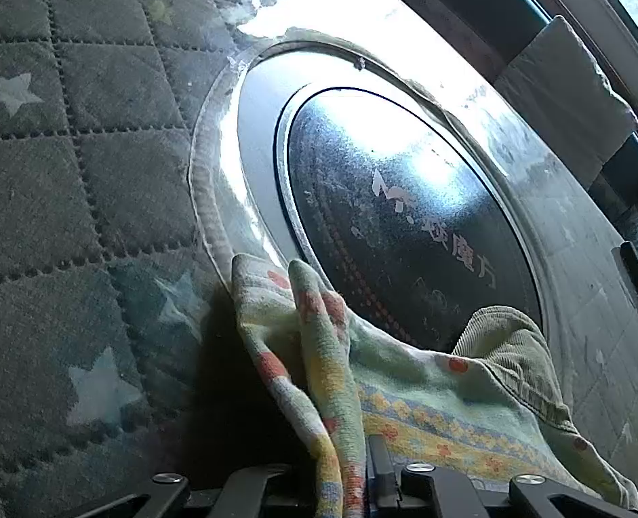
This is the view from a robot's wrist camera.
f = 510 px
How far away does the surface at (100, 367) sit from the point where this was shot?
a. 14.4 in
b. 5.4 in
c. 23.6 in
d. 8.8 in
b
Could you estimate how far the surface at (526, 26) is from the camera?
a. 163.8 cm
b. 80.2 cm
a
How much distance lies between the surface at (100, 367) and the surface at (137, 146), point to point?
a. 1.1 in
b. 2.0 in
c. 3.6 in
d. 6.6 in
c
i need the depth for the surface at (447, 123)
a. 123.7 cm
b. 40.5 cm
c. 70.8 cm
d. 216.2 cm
b
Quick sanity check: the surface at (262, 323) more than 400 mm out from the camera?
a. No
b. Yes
a
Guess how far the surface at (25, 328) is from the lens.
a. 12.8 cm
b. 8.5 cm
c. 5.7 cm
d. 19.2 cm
a
